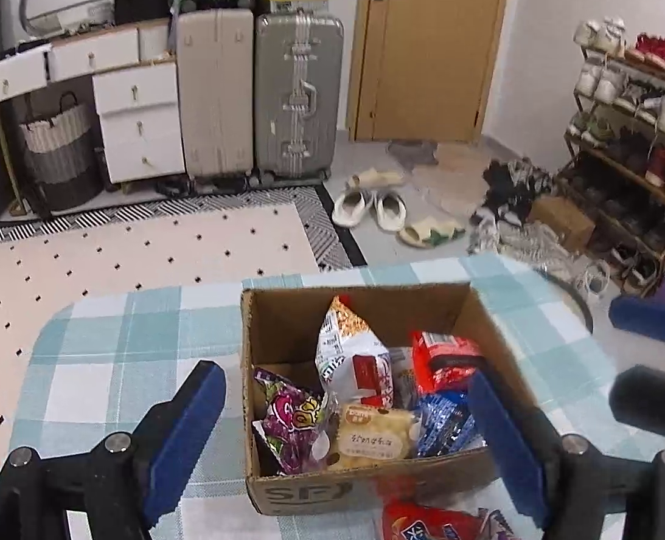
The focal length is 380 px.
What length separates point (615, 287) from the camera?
121.6 cm

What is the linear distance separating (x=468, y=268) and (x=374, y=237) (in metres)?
0.838

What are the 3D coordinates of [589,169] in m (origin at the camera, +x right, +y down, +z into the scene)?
(1.173, -0.457, 1.375)

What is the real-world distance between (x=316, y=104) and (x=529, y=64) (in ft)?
4.569

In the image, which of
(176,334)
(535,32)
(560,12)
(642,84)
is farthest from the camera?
(535,32)

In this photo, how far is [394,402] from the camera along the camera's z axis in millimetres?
283

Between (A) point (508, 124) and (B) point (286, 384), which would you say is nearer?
(B) point (286, 384)

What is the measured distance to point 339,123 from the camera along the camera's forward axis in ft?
6.762

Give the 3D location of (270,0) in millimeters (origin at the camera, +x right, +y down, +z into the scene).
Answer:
(-262, -1081, 1212)

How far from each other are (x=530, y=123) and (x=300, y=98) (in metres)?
1.414

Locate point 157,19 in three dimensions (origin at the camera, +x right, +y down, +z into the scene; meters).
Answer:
(-0.683, -0.955, 1.087)

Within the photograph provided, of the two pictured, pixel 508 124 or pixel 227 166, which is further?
pixel 508 124

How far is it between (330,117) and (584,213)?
3.870 feet

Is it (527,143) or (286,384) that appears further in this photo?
(527,143)

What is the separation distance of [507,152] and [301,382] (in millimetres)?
2271

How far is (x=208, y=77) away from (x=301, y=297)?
1.308 meters

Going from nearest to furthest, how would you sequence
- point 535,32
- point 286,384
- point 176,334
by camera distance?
1. point 286,384
2. point 176,334
3. point 535,32

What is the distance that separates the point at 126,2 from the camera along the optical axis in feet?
3.293

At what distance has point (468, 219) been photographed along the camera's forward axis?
1483mm

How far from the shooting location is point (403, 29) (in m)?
1.750

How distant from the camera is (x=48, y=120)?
1.117 meters

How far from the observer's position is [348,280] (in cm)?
47.7

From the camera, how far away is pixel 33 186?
1345mm
